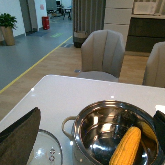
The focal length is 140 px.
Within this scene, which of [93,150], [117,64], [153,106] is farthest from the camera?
[117,64]

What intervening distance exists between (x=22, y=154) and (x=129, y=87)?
792 millimetres

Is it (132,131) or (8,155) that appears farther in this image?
(132,131)

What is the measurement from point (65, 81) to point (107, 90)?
272mm

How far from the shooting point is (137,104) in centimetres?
66.2

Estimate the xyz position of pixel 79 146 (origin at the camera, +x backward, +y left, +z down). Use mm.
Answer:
(-314, 7, 148)

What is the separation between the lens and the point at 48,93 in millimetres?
747

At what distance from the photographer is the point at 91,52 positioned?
138.2 cm

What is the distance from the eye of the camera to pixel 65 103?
66.9cm

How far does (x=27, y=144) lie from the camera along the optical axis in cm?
8.2

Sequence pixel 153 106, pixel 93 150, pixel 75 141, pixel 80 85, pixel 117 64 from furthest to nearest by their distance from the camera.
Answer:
pixel 117 64 > pixel 80 85 > pixel 153 106 > pixel 93 150 > pixel 75 141

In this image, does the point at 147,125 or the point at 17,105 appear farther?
the point at 17,105

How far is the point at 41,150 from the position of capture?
44.2 cm

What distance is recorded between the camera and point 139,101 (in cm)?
68.3

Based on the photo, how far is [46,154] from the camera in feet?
1.410

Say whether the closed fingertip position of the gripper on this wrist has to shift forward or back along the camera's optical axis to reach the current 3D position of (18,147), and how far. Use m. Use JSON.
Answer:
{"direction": "back", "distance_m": 0.029}

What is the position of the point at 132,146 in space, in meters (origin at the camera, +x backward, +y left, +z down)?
(-0.333, -0.125, 0.158)

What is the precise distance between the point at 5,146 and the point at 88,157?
0.262m

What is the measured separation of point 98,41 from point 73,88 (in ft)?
2.315

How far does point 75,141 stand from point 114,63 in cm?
111.8

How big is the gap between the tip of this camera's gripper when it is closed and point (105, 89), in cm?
68.8

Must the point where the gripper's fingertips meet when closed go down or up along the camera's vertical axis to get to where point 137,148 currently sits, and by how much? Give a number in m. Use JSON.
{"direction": "down", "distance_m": 0.145}

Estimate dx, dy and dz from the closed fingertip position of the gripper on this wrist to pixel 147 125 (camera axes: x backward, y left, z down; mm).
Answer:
(-283, -174, 101)

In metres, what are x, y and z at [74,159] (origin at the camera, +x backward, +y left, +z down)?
(-0.379, 0.022, 0.215)

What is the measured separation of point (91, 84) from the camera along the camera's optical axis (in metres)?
0.823

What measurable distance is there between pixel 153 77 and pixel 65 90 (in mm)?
681
